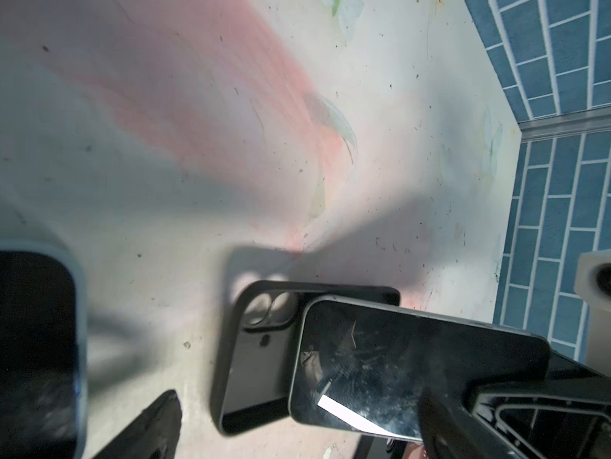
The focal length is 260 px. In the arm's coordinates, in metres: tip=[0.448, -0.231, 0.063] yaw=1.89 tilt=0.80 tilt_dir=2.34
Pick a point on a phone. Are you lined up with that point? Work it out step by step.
Phone: pixel (397, 365)
Where the gripper would land if lowered straight down: (231, 351)
Offset right in the image: about 0.072 m
Offset up in the image: about -0.017 m
Image right, in the arm's axes = (cos(yaw), sin(yaw)) = (cos(1.89), sin(1.89)) = (-0.314, 0.949)
Image up, in the arm's axes = (-sin(yaw), cos(yaw)) = (-0.949, -0.314)
Move = offset right * image right + offset up * image up = 0.072 * (-0.314, 0.949) + (-0.017) * (-0.949, -0.314) = (-0.006, 0.074) m
Target = tip + move = (0.448, -0.231) + (-0.006, 0.074) = (0.442, -0.157) m
Distance to move = sqrt((-0.006)^2 + 0.074^2) = 0.074 m
Lined up (within 0.02 m)? 0.074 >= 0.02, so no
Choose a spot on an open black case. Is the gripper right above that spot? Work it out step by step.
Open black case: pixel (250, 358)
Where the gripper would land if lowered straight down: (231, 351)
Offset right in the image: about 0.012 m
Offset up in the image: about -0.009 m
Image right, in the arm's axes = (cos(yaw), sin(yaw)) = (cos(1.89), sin(1.89)) = (-0.314, 0.949)
Image up, in the arm's axes = (-sin(yaw), cos(yaw)) = (-0.949, -0.314)
Move = offset right * image right + offset up * image up = 0.012 * (-0.314, 0.949) + (-0.009) * (-0.949, -0.314) = (0.005, 0.014) m
Target = tip + move = (0.448, -0.231) + (0.005, 0.014) = (0.453, -0.217) m
Distance to move = sqrt(0.005^2 + 0.014^2) = 0.015 m
Lined up (within 0.02 m)? 0.015 < 0.02, so yes
